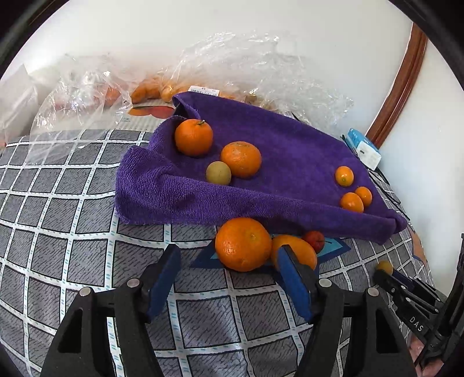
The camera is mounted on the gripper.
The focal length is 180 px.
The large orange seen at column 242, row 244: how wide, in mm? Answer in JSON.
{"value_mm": 38}
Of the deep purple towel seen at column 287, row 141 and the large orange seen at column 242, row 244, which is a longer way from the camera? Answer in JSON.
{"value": "deep purple towel"}
